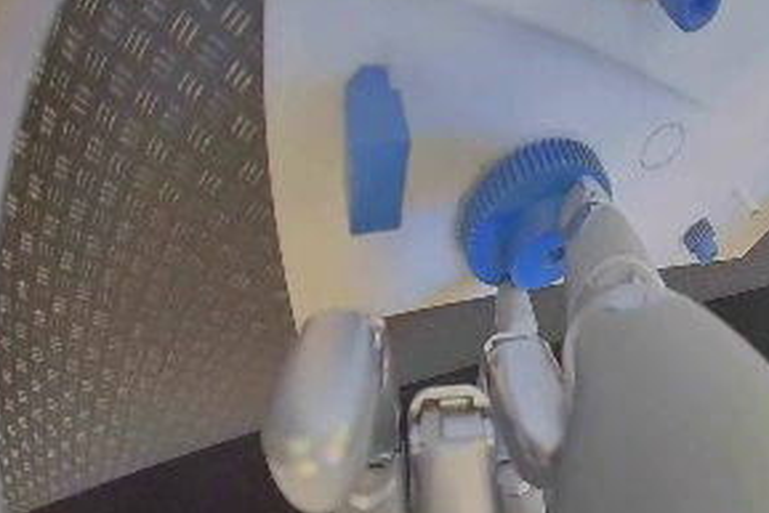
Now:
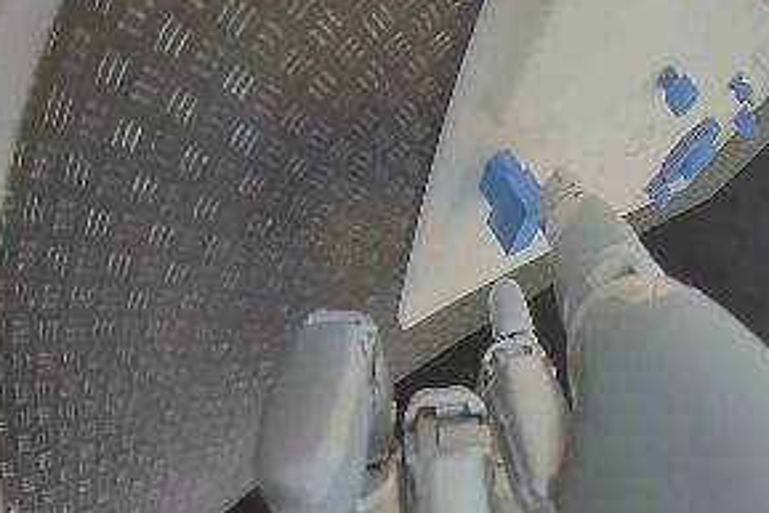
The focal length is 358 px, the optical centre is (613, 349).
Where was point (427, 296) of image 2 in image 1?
[326, 293]
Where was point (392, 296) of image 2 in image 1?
[270, 277]
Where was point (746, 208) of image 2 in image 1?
out of view
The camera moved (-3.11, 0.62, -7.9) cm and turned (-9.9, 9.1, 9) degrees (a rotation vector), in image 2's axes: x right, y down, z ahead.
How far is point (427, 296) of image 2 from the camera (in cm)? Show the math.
Same point in image 1: (326, 293)
Lens distortion: too large to triangulate
Depth ≈ 16.5 cm
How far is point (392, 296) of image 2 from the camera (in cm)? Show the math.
Same point in image 1: (270, 277)
Lens distortion: too large to triangulate
Depth ≈ 14.4 cm
